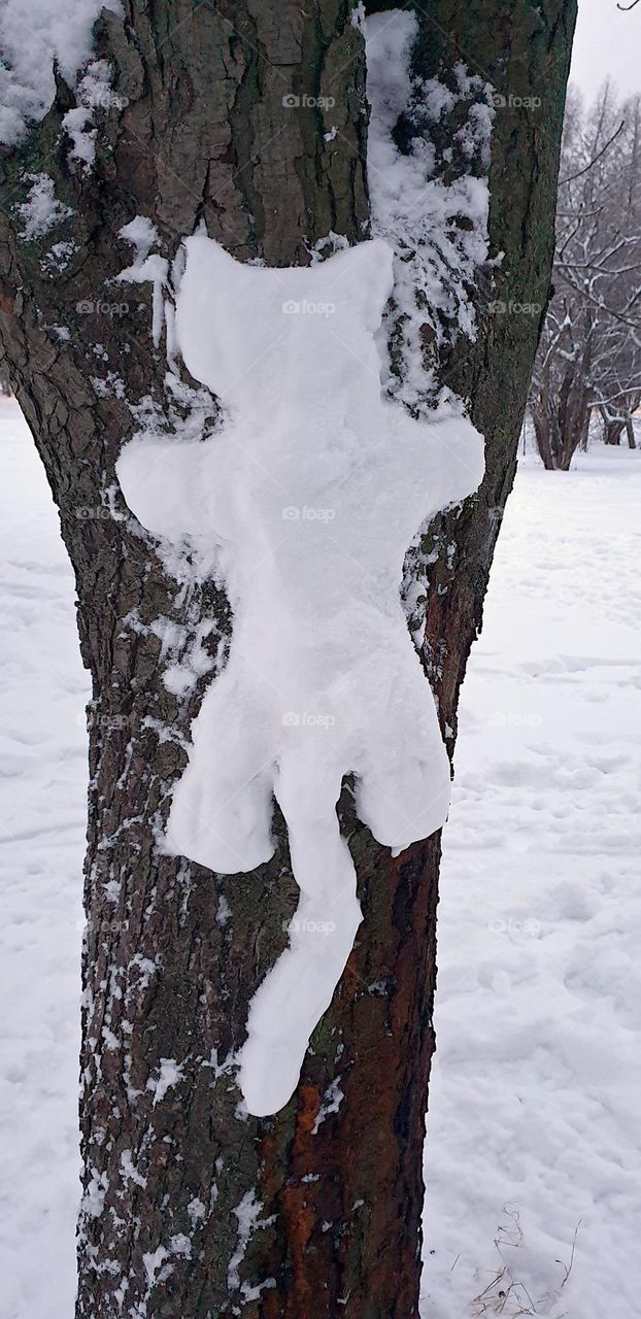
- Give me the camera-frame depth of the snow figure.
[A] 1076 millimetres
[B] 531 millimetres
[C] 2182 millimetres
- A
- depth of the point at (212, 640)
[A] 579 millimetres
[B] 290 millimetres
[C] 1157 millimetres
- C
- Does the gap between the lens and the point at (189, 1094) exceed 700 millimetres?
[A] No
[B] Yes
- B
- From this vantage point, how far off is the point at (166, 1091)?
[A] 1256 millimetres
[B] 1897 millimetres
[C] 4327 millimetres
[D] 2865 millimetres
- A
